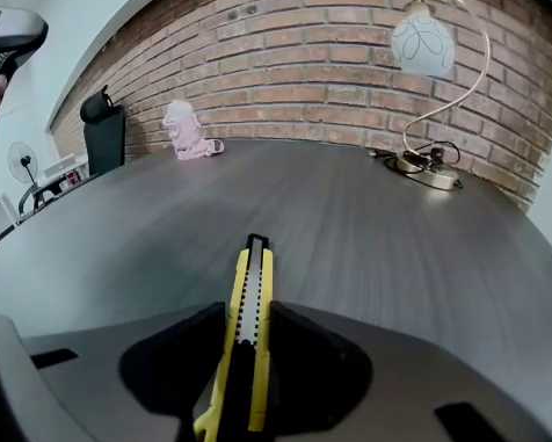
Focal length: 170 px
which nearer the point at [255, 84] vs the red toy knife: can't see any red toy knife
yellow utility knife pixel: [245, 337]
